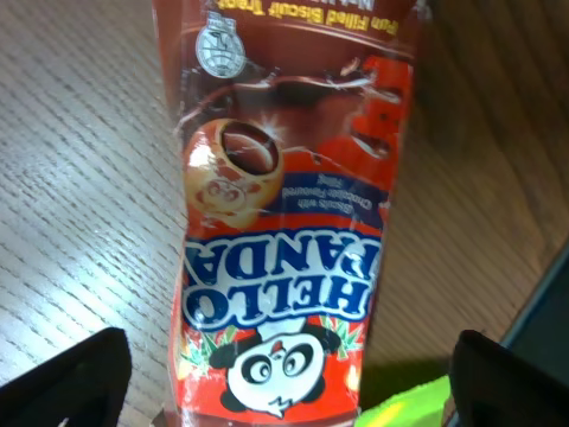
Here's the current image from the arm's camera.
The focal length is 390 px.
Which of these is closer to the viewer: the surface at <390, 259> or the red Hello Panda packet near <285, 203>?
the red Hello Panda packet near <285, 203>
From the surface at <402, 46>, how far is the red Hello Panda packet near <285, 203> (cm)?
4.9 centimeters
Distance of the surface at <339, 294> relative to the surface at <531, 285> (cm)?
11.4 centimeters
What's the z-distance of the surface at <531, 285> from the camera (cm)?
17.2 centimeters
